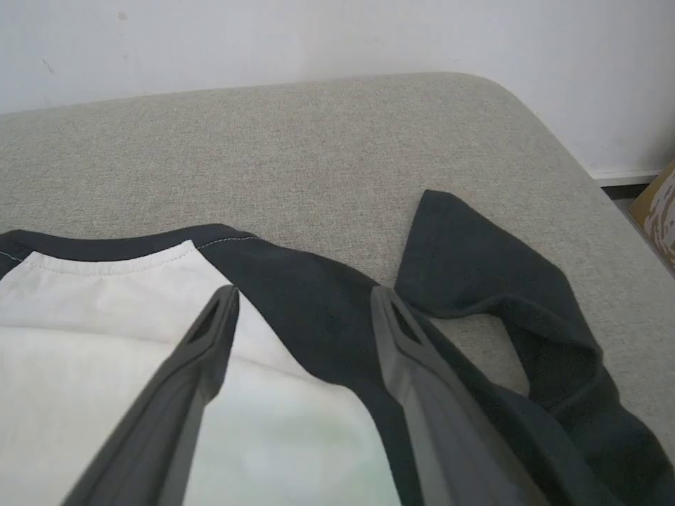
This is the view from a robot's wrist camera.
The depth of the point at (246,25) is 0.418 meters.
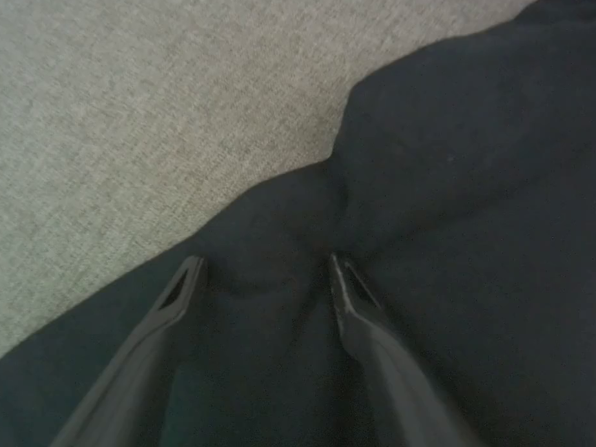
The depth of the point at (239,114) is 0.118 meters.
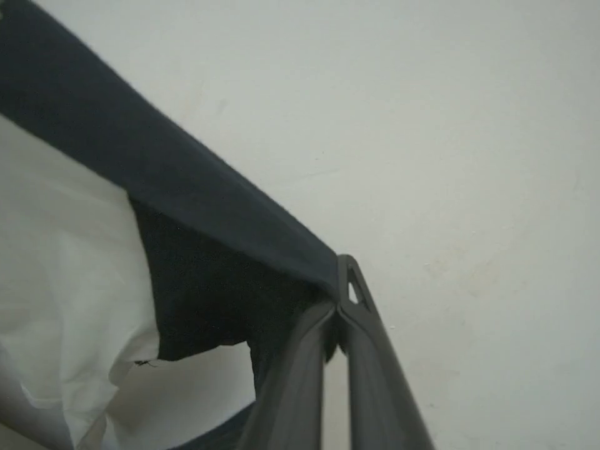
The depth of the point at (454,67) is 0.256 meters.
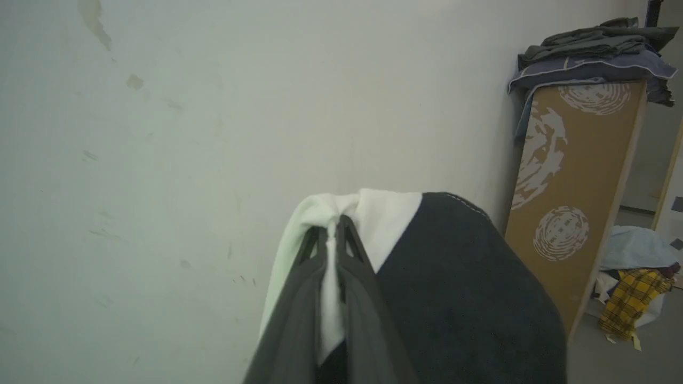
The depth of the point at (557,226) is 0.744 meters.
